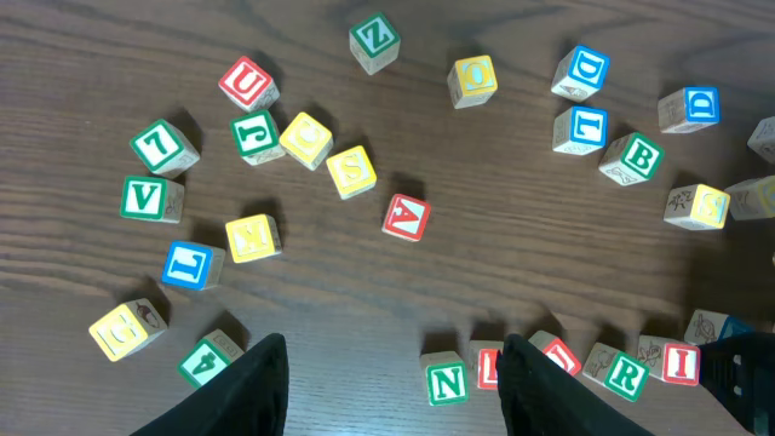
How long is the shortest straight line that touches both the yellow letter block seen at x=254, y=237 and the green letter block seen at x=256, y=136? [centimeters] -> 4.2 cm.
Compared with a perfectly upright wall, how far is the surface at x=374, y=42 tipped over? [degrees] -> 89°.
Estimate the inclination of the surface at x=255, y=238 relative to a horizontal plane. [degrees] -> 1°.
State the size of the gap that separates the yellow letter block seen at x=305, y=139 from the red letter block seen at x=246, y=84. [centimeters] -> 3.0 cm.
